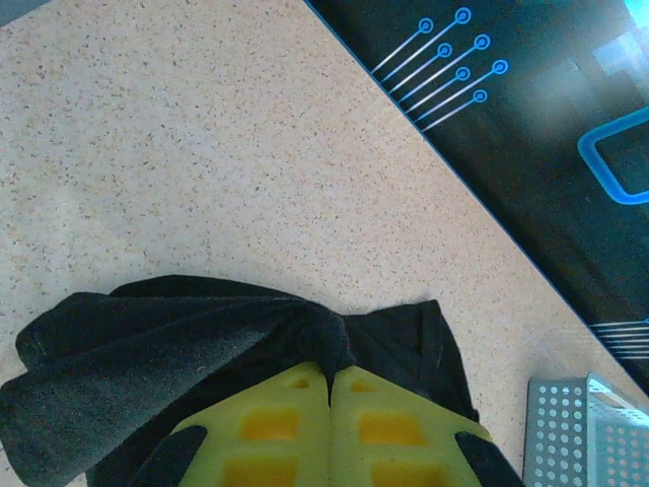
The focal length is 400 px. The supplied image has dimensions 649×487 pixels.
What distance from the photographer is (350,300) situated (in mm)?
415

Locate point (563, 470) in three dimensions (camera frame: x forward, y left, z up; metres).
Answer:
(0.471, -0.288, -0.274)

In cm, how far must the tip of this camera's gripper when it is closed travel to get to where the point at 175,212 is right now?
27.6

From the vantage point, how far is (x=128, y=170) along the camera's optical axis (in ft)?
1.039

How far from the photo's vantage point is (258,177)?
385 millimetres

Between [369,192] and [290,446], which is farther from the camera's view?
[369,192]

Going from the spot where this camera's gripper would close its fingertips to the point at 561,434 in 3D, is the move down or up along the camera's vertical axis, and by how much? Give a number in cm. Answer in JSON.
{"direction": "down", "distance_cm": 20.7}

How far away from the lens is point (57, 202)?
284mm

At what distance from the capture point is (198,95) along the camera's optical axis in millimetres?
367

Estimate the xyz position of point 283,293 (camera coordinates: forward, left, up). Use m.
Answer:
(0.370, 0.038, -0.047)

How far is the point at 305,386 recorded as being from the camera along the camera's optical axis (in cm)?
7.9

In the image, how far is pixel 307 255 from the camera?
397 mm

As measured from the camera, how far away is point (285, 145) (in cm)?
41.2

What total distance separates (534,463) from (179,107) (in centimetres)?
58.9

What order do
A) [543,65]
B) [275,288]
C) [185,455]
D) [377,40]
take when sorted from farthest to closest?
1. [377,40]
2. [543,65]
3. [275,288]
4. [185,455]

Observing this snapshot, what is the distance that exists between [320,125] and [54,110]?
253 mm

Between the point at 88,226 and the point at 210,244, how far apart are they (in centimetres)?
9.3

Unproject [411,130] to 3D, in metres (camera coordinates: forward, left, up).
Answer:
(0.539, -0.119, 0.154)

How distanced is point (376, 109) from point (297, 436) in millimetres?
495

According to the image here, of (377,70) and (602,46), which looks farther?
(377,70)

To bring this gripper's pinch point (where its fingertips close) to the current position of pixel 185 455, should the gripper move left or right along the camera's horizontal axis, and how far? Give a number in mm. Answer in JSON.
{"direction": "left", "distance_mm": 21}

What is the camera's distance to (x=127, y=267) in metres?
0.301

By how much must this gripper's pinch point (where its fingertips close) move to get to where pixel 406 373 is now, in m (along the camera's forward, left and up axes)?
(0.319, -0.084, -0.103)

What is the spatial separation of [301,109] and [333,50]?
11.0 centimetres

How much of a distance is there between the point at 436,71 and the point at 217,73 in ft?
0.904

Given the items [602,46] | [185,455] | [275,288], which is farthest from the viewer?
[602,46]

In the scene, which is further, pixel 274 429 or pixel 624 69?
pixel 624 69
